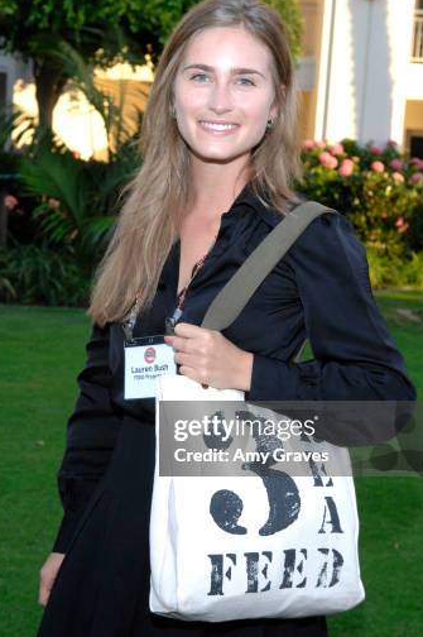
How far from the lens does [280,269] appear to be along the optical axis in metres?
1.90

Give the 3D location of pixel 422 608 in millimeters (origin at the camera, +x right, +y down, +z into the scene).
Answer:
(788, 1083, 4265)

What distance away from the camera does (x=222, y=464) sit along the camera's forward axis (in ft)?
5.72

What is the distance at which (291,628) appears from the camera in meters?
1.94

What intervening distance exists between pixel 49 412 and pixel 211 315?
5086 mm

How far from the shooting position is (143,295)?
2.11 meters

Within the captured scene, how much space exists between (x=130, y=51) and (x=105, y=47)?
0.95 feet

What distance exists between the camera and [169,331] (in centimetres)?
197

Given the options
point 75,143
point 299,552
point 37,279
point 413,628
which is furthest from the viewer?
point 75,143

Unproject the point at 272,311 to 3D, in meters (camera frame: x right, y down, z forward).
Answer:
(0.10, -0.01, 1.92)

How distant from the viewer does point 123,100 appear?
442 inches

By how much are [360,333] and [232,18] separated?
63cm

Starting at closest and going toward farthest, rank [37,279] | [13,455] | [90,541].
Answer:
[90,541] → [13,455] → [37,279]

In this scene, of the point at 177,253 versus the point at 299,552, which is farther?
the point at 177,253

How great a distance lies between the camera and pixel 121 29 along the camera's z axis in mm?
12093

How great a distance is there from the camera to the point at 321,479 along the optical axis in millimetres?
1756

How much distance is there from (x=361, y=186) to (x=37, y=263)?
4426 millimetres

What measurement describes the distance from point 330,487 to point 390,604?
272 centimetres

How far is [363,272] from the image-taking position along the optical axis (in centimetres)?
188

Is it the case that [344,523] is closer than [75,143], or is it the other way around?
[344,523]

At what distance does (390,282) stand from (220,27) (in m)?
11.7

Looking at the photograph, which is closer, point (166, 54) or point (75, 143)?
point (166, 54)

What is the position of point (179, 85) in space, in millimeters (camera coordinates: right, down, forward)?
(-59, -434, 2122)
